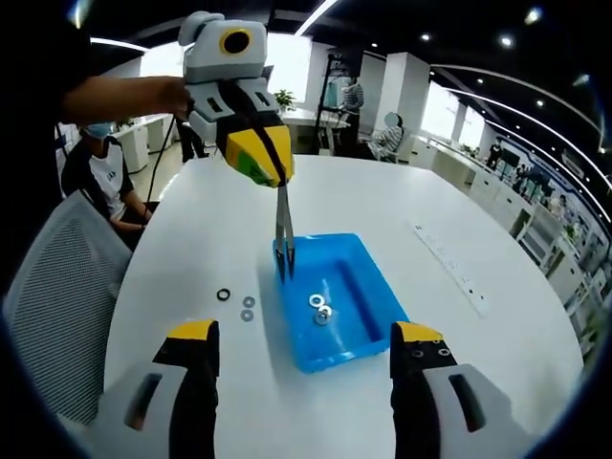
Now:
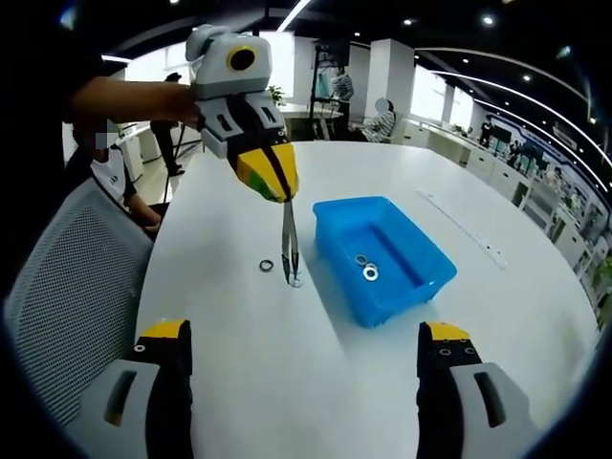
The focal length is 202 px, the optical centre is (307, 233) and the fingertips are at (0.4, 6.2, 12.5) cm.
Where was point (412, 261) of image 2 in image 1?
[372, 307]
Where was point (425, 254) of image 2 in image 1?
[384, 305]
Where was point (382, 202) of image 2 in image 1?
[353, 240]
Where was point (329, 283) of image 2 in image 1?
[278, 322]
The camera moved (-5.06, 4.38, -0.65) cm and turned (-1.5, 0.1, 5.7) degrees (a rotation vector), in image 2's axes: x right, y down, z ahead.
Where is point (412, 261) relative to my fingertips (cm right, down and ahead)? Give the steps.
Same point in image 1: (372, 307)
Lens distortion: too large to triangulate
Depth ~ 24.5 cm
Right of the camera ~ 14.2 cm
Down from the camera ~ 3.8 cm
Offset = (right, down, depth) - fingertips = (14.2, 3.8, 24.5) - (0.4, 6.2, 12.5) = (13.8, -2.4, 12.0) cm
Between the fingers? no
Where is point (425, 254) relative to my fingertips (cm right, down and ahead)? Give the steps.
Same point in image 1: (384, 305)
Lens distortion: too large to triangulate
Depth ~ 22.4 cm
Right of the camera ~ 14.9 cm
Down from the camera ~ 2.7 cm
Offset = (right, down, depth) - fingertips = (14.9, 2.7, 22.4) - (0.4, 6.2, 12.5) = (14.5, -3.5, 9.9) cm
Between the fingers? no
